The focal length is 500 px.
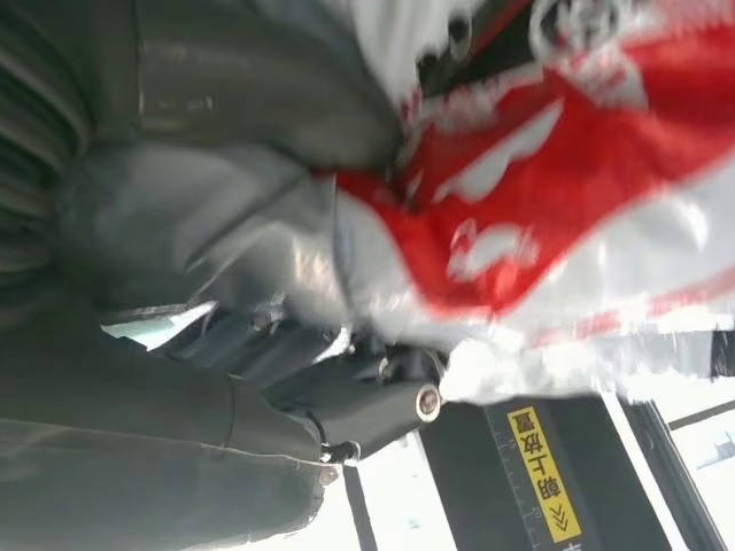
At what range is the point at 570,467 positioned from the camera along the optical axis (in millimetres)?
348

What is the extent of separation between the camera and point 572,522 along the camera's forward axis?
332 millimetres

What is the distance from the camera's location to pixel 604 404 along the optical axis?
36.6 centimetres

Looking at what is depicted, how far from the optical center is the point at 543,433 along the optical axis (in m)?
0.36

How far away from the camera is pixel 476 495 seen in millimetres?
344

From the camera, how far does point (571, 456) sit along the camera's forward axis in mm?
352

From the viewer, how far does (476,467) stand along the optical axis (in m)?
0.35

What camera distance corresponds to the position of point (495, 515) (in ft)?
1.11

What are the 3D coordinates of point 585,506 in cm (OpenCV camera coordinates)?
(15.3, 16.3, 33.7)

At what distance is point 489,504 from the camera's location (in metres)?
0.34
